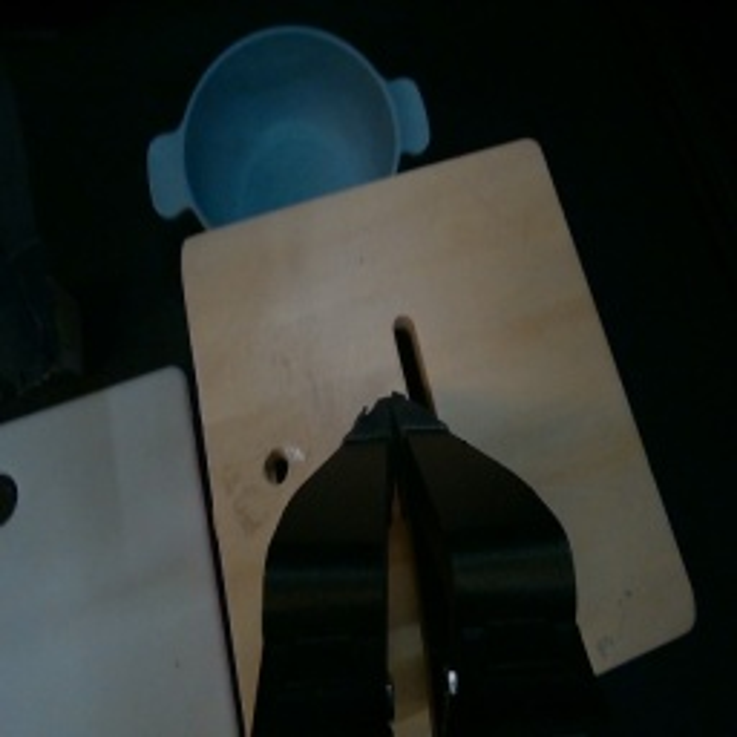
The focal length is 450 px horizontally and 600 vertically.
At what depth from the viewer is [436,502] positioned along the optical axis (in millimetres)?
84

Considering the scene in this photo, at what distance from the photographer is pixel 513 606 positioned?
0.234ft

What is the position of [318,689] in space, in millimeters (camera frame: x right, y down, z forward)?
(-7, 36, 67)

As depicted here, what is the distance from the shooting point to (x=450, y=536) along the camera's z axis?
0.076 meters

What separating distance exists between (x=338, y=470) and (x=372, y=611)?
28 millimetres

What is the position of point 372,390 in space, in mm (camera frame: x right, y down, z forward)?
(2, 5, 144)

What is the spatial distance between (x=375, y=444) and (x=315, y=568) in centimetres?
3.6

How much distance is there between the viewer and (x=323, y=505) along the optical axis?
0.084m

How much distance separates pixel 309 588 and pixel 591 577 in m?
0.103

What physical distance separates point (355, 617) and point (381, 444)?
0.123 ft

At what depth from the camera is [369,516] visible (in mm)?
81

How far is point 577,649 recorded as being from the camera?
2.74 inches

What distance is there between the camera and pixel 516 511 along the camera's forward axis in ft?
0.259

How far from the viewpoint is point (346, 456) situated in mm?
100

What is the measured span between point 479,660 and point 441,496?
23 millimetres

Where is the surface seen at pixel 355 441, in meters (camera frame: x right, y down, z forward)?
(-0.002, 0.013, 0.106)

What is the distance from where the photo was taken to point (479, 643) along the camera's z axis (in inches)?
2.78
